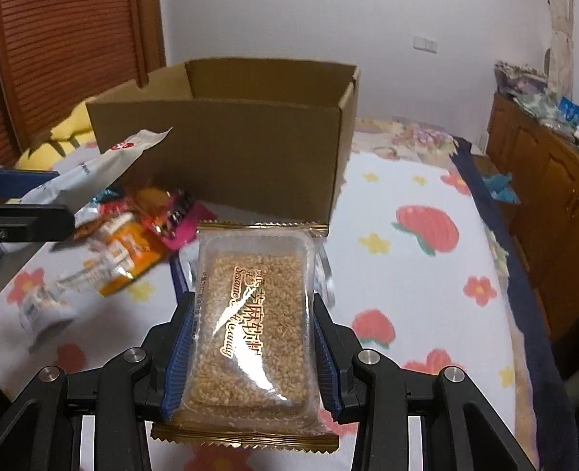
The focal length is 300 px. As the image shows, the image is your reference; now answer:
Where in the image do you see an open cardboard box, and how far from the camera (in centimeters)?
(229, 145), 26.1 centimeters

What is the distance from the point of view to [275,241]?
11.8cm

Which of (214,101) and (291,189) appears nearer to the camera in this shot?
(214,101)

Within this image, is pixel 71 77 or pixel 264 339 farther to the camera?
pixel 71 77

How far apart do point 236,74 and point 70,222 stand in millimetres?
417

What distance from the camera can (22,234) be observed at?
0.283 ft

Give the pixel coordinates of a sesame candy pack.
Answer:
(253,333)

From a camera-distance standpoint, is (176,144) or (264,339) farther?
(176,144)

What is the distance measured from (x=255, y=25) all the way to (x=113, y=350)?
2.167 meters

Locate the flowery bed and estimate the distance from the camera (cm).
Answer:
(412, 289), 23.8 cm

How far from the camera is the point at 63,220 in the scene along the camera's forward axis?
4.11 inches

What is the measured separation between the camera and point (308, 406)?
7.8 centimetres

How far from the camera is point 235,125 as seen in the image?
24.4 cm

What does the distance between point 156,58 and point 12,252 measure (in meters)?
2.320

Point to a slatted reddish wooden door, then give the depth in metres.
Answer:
[66, 1], 0.550 metres

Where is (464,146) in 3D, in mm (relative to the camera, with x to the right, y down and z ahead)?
(856, -408, 1200)

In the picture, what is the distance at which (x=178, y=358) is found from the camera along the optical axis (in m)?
0.074

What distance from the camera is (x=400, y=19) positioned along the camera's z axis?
4.808 feet

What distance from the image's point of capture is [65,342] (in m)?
0.177

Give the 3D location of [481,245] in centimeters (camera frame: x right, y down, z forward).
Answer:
(21.5, 1.3, 27.9)

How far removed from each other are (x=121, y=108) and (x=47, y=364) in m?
0.265
